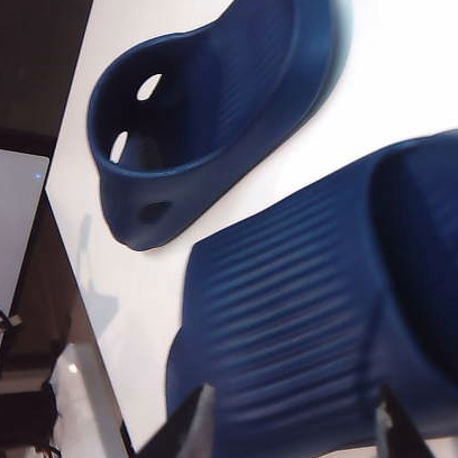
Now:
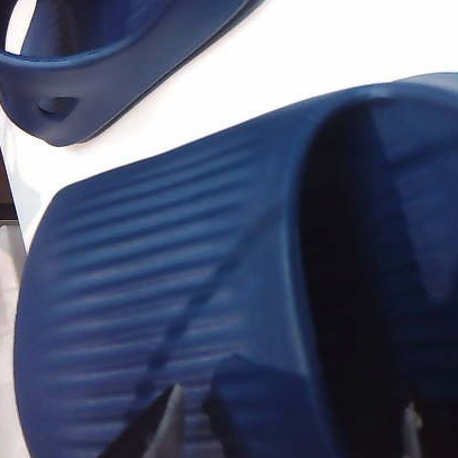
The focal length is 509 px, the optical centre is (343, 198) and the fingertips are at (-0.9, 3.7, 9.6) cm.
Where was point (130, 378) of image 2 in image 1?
[281, 350]
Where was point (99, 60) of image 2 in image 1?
[197, 167]
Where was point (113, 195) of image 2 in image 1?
[240, 241]
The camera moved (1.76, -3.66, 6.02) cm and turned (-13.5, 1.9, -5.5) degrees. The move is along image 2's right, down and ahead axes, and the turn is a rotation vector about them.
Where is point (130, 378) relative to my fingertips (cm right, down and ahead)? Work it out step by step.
In image 1: (281, 350)
Lens distortion: small
Corrected for the turn = (281, 350) rotated by (13.5, -1.9, 5.5) degrees = (258, 219)
Parallax in y = 219 - 378 = -159 px
Pixels from centre = 219 - 198 = 21 px
Depth = (focal length · move down - pixels from centre · move ahead) / parallax = (509 · (-3.66) - 21 · 6.02) / (-159) = (-1862.94 - 126.42) / (-159) = -1989.36 / (-159) = 12.5 cm
Right of the camera = (x - centre x) · depth / focal length = (130 - 343) · 12.5 / 509 = -5.2 cm
Down from the camera = (y - centre y) · depth / focal length = (378 - 198) · 12.5 / 509 = 4.4 cm
Offset = (right, down, depth) - fingertips = (-5.2, 4.4, 12.5) - (-0.9, 3.7, 9.6) = (-4.3, 0.7, 2.9) cm
Would closing now pinch that exact spot? no
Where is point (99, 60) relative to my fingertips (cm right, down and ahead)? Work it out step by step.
In image 1: (197, 167)
Lens distortion: small
Corrected for the turn = (197, 167) rotated by (13.5, -1.9, 5.5) degrees = (181, 26)
Parallax in x = 181 - 99 = 82 px
Pixels from centre = 181 - 343 = -162 px
Depth = (focal length · move right - pixels from centre · move ahead) / parallax = (509 · 1.76 - (-162) · 6.02) / 82 = (895.84 - (-975.24)) / 82 = 1871.08 / 82 = 22.8 cm
Right of the camera ≈ -10.8 cm
Down from the camera ≈ -6.1 cm
Offset = (right, down, depth) - fingertips = (-10.8, -6.1, 22.8) - (-0.9, 3.7, 9.6) = (-9.9, -9.8, 13.2) cm
Would closing now pinch that exact spot? no
